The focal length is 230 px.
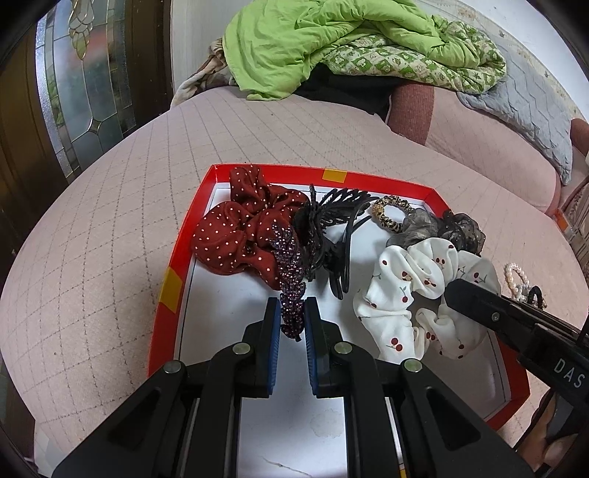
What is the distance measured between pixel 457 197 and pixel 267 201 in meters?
0.337

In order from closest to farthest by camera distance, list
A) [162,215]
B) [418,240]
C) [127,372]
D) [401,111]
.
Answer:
[127,372], [418,240], [162,215], [401,111]

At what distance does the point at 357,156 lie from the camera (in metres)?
0.323

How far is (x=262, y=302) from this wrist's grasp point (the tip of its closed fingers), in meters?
0.027

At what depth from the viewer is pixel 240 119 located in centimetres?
36.9

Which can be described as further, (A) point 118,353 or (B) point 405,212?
(B) point 405,212

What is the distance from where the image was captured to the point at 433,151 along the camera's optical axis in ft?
1.472

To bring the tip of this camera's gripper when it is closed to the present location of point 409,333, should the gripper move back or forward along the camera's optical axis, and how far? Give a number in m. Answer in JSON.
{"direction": "back", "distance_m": 0.023}

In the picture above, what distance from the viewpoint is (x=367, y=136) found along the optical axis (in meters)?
0.390

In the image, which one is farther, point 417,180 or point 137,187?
point 417,180

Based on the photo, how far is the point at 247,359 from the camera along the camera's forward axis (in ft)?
0.241

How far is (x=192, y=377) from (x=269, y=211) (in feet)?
0.370

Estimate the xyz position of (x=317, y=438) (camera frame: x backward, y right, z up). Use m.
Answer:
(-0.093, 0.014, -0.109)

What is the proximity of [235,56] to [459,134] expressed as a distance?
2.015 ft

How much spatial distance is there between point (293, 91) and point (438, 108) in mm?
377

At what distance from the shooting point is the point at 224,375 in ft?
0.206

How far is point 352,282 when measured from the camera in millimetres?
165

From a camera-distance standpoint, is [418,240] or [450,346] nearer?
[450,346]

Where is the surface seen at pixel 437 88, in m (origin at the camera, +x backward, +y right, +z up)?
(-0.398, 0.385, 0.420)

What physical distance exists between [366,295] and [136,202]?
0.796 ft

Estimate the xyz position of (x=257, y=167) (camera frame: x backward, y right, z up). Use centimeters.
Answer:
(-17.3, -2.8, 6.3)

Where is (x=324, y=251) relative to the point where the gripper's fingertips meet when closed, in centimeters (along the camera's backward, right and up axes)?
(-0.7, 2.0, 3.1)

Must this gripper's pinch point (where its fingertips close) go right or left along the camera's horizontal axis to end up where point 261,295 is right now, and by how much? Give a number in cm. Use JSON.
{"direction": "left", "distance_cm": 2.1}

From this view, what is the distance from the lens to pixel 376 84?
44.8 centimetres

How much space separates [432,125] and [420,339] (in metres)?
0.569

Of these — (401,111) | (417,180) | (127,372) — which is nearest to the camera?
(127,372)

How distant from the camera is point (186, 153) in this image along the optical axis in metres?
0.280
